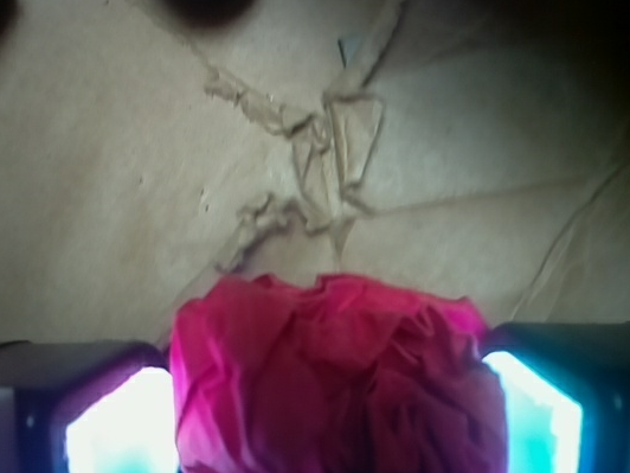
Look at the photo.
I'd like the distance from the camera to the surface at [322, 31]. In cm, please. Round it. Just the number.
10
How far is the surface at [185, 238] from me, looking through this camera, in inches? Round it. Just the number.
4
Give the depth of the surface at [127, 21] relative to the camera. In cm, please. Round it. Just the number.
10
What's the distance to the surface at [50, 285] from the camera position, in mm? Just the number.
95
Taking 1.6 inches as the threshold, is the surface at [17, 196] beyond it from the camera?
Yep
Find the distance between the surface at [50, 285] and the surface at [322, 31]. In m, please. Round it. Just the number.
0.10
